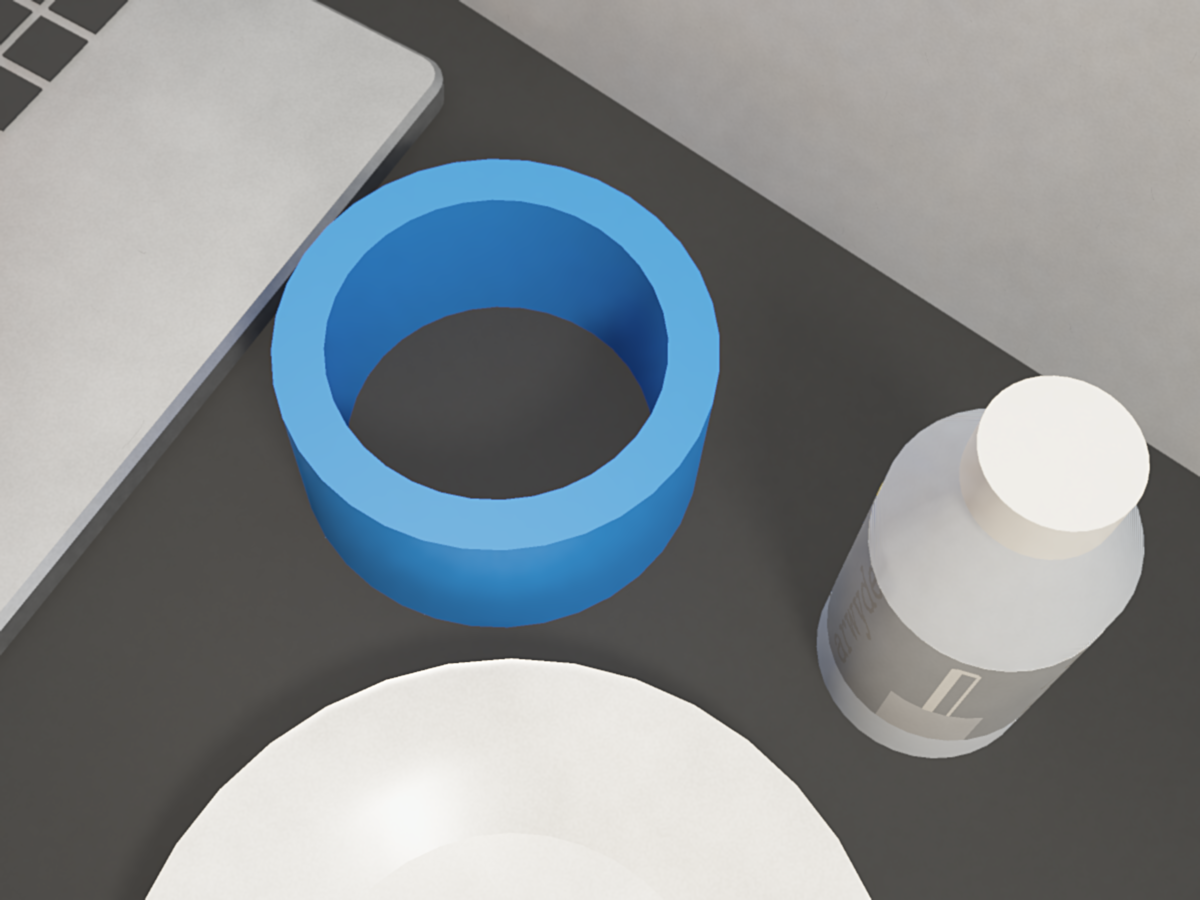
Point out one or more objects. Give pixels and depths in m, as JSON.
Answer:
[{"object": "bottle", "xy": [986, 567], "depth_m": 0.287}]

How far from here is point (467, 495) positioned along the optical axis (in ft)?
1.269

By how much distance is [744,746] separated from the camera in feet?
1.126

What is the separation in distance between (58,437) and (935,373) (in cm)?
21.7

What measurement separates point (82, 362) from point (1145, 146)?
0.814 ft

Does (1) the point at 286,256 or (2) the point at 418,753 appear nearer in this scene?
(2) the point at 418,753

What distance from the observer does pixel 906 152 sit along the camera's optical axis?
0.377 metres

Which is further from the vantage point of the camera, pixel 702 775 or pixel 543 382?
pixel 543 382

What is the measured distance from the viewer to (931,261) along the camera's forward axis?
40.2 cm

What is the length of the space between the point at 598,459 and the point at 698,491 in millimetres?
26

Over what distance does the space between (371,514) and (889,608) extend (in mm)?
108

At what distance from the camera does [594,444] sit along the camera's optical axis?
394mm

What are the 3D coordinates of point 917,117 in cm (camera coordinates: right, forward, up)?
(7.3, 36.5, 7.6)

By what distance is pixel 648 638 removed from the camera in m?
0.373

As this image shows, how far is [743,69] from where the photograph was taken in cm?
39.3

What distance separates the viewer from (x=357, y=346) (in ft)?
1.256

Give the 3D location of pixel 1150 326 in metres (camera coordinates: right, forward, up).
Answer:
(0.127, 0.367, 0.029)

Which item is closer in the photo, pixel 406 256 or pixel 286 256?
pixel 406 256
